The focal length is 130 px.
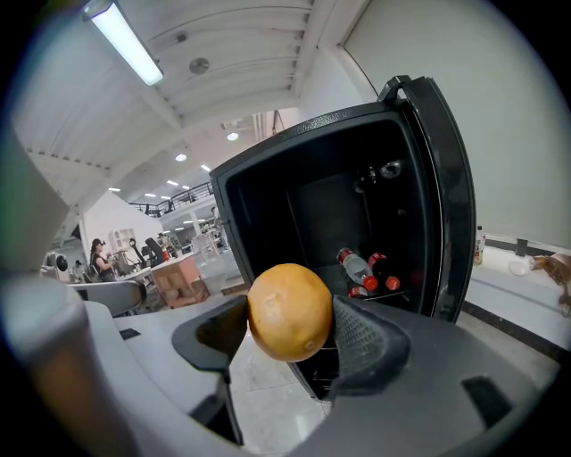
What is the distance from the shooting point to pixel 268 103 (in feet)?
6.338

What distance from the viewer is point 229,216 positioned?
0.270 metres

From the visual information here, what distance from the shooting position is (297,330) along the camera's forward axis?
0.074 meters

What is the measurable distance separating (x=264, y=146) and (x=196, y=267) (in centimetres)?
256.3

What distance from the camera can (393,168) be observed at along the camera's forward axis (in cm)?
19.2

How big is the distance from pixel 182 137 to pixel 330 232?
2.987m

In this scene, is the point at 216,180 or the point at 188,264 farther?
the point at 188,264

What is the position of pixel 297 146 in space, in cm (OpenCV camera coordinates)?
(1.6, -13.9, 21.0)

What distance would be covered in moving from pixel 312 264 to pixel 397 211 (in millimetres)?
409

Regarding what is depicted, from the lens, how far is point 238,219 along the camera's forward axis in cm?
27.7

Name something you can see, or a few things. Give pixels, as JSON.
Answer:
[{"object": "white ledge", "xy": [517, 276]}]

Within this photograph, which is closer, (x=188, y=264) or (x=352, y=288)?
(x=352, y=288)

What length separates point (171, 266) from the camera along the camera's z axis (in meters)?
1.615

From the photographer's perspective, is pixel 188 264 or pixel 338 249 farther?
pixel 188 264

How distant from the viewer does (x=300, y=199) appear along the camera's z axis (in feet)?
1.750

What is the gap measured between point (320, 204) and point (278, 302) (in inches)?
18.50

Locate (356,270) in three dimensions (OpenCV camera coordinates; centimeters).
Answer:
(20.7, 12.6, 37.4)

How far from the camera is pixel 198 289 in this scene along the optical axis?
190.5 centimetres
